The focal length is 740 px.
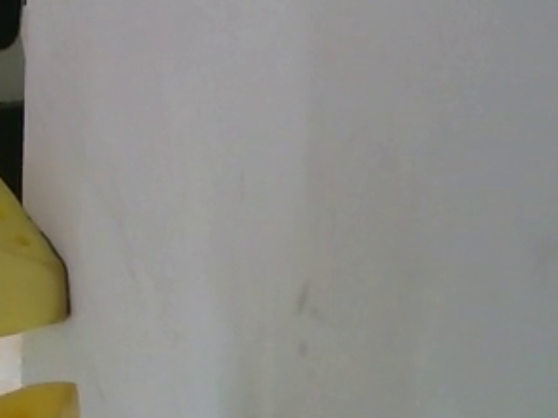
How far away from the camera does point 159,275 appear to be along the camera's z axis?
12.1 centimetres

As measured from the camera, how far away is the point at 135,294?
12.9 cm

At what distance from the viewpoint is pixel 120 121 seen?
130 millimetres

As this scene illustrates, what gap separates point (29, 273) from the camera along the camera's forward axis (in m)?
0.16

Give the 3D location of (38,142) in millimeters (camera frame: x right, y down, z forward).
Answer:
(-58, -16, 172)

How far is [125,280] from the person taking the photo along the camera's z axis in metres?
0.13

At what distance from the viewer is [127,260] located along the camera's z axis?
0.429ft

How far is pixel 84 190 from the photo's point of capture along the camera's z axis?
14.7 cm

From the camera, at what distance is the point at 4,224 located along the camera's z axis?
167 mm

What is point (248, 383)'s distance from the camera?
102 mm
